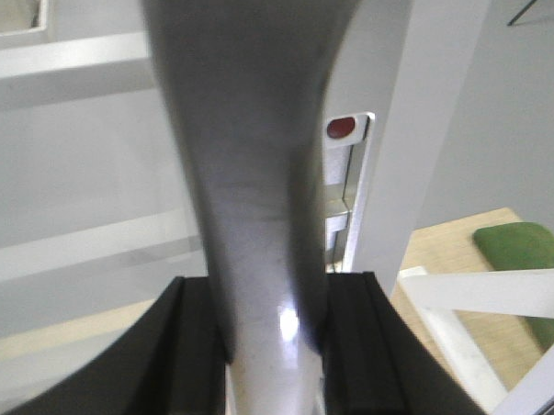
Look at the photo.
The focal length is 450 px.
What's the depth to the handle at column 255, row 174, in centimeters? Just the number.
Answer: 6.5
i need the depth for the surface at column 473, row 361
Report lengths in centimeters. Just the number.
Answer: 103.9
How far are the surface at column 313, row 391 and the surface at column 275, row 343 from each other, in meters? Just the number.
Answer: 0.039
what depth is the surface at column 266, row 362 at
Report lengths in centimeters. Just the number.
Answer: 10.3
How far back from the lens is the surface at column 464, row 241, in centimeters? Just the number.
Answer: 126.5
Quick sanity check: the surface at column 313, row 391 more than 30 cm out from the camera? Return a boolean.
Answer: false
